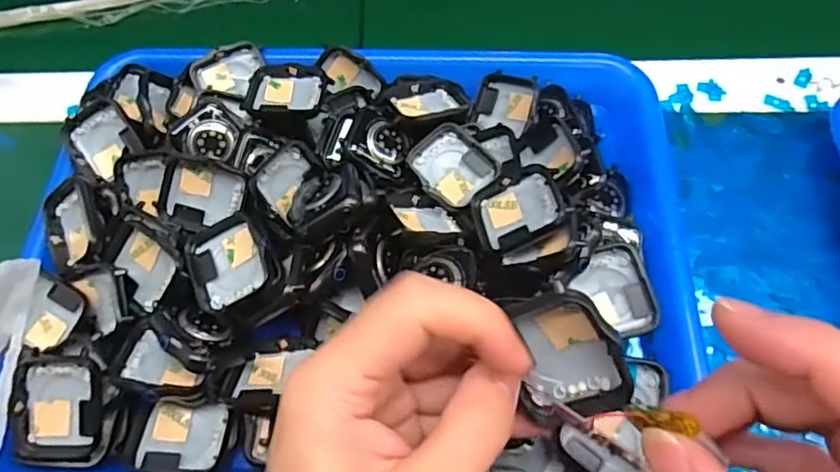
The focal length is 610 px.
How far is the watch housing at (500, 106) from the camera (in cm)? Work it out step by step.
Edges: (532, 78), (516, 138)
True size ≈ 3.6 cm
Apparent size = sqrt((532 - 516)^2 + (138 - 78)^2) = 62 px
Distance from the camera = focal length * true size / apparent size = 610 * 3.6 / 62 = 35.4 cm
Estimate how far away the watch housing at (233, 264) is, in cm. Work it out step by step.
Edges: (192, 283), (263, 245)
True size ≈ 3.9 cm
Apparent size = sqrt((263 - 192)^2 + (283 - 245)^2) = 81 px
Distance from the camera = focal length * true size / apparent size = 610 * 3.9 / 81 = 29.4 cm
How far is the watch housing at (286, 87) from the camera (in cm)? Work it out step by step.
Edges: (248, 89), (326, 92)
True size ≈ 4.5 cm
Apparent size = sqrt((326 - 248)^2 + (92 - 89)^2) = 78 px
Distance from the camera = focal length * true size / apparent size = 610 * 4.5 / 78 = 35.2 cm
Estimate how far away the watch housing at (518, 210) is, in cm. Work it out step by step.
Edges: (478, 233), (557, 188)
True size ≈ 4.4 cm
Apparent size = sqrt((557 - 478)^2 + (233 - 188)^2) = 91 px
Distance from the camera = focal length * true size / apparent size = 610 * 4.4 / 91 = 29.5 cm
